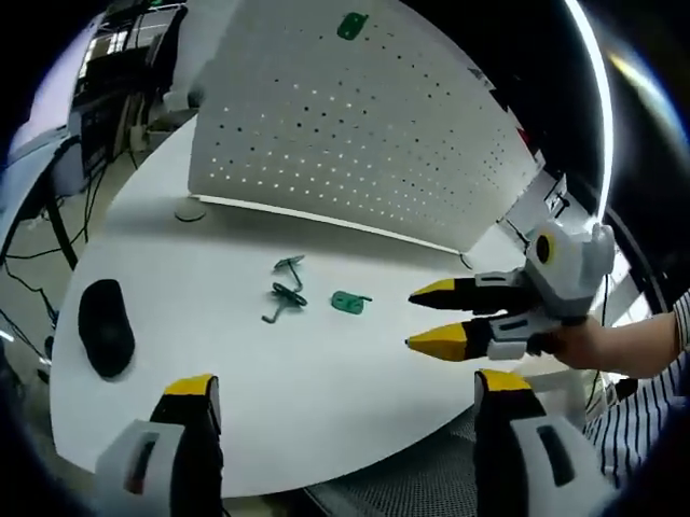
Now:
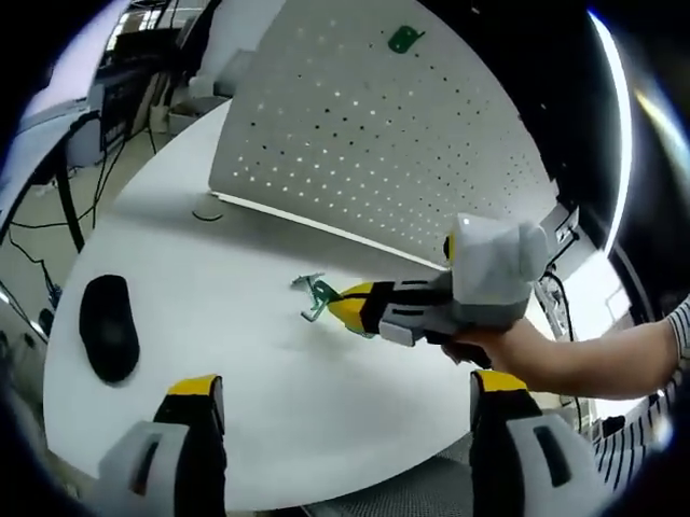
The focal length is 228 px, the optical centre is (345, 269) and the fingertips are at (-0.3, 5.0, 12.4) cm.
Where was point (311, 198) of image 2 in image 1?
[286, 188]
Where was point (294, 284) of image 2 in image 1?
[276, 269]
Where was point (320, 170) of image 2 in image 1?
[291, 160]
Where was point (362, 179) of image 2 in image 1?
[338, 165]
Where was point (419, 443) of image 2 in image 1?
[420, 419]
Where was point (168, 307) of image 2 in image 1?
[160, 306]
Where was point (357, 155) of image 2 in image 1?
[331, 144]
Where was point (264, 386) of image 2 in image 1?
[256, 373]
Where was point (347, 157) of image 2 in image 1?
[322, 147]
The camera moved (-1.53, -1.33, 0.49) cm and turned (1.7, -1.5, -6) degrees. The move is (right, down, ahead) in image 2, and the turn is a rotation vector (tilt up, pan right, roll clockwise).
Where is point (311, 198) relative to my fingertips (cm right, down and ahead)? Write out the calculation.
Same point in image 1: (286, 188)
Lens distortion: small
With the camera's turn undone = (286, 188) rotated by (-1.7, 1.5, 6) degrees = (301, 191)
Shift in x = 301 − 311 = -10 px
Pixels from centre = 301 − 345 = -44 px
Depth = (focal length × move right − pixels from centre × move ahead) ÷ shift = (228 × (-1.53) − (-44) × 0.49) ÷ (-10) = (-348.84 − (-21.56)) ÷ (-10) = -327.28 ÷ (-10) = 32.7 cm
Right of the camera ≈ -5.2 cm
Down from the camera ≈ -10.6 cm
Offset = (right, down, depth) − fingertips = (-5.2, -10.6, 32.7) − (-0.3, 5.0, 12.4) = (-4.9, -15.6, 20.3) cm
Is that point where the fingertips would close? no
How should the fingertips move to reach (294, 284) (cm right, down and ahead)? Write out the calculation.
Same point in image 1: (276, 269)
Lens distortion: too large to triangulate
Depth ≈ 28.0 cm
Right of the camera = (x − centre x) × depth ÷ focal length = (294 − 345) × 28.0 ÷ 228 = -6.3 cm
Down from the camera = (y − centre y) × depth ÷ focal length = (284 − 269) × 28.0 ÷ 228 = 1.8 cm
Offset = (right, down, depth) − fingertips = (-6.3, 1.8, 28.0) − (-0.3, 5.0, 12.4) = (-6.0, -3.2, 15.6) cm
Is that point where the fingertips would close? no
